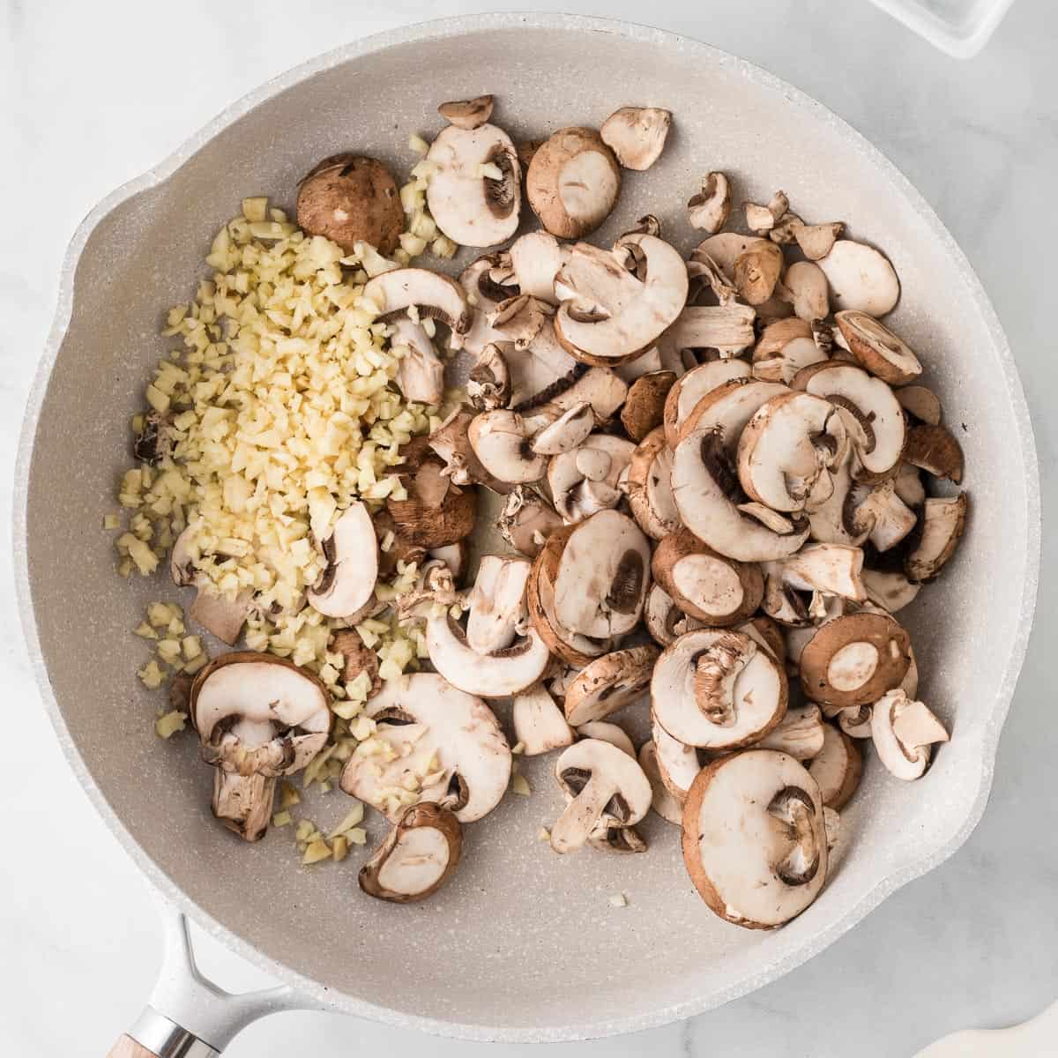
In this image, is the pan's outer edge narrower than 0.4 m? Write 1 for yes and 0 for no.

1

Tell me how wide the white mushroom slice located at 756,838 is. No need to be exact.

around 0.04 m

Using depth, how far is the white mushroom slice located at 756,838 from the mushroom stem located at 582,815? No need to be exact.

around 0.05 m

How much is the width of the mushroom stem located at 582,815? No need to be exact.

around 0.01 m

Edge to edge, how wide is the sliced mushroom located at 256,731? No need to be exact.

around 0.04 m

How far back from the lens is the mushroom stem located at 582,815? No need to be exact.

around 0.47 m

